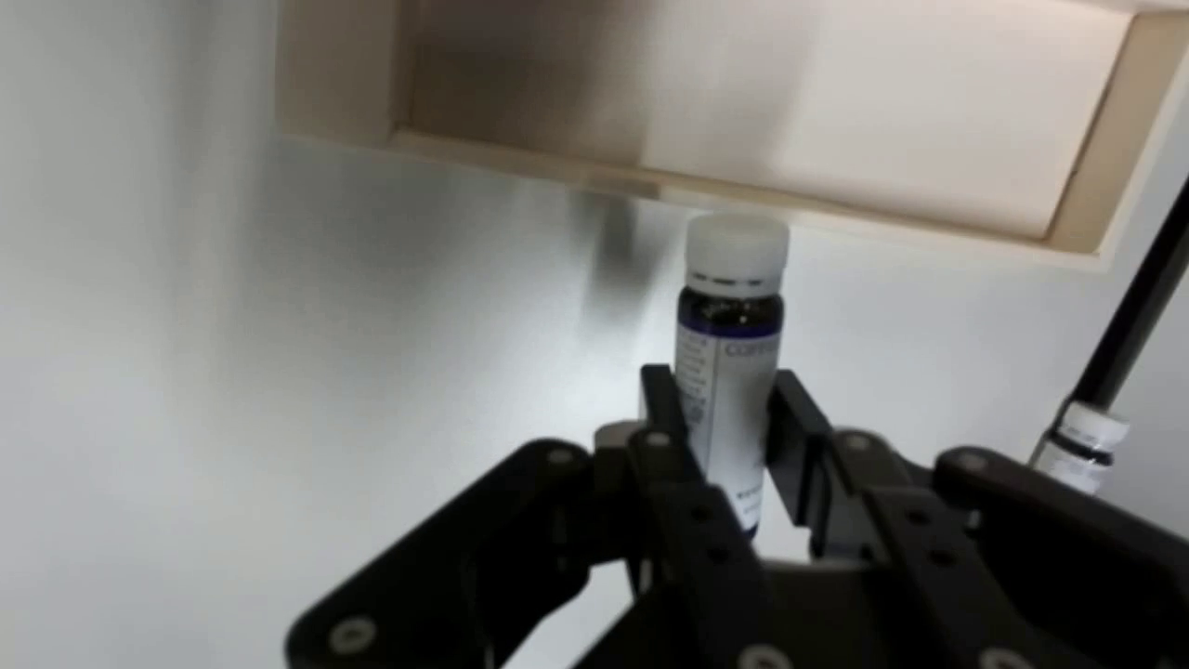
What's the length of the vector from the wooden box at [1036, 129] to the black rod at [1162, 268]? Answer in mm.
My estimate is 86 millimetres.

